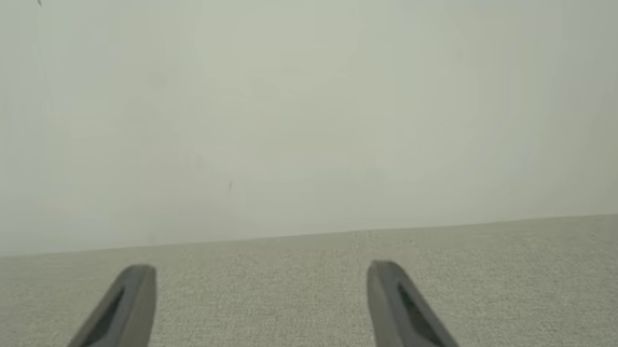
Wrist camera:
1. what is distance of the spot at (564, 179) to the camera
It's 68.1 cm away.
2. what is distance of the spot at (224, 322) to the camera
It's 36.2 cm away.
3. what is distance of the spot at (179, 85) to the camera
It's 66.5 cm away.
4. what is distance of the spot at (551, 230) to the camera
It's 48.0 cm away.
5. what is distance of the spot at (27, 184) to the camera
It's 70.8 cm away.
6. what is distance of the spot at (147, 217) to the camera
It's 71.6 cm away.
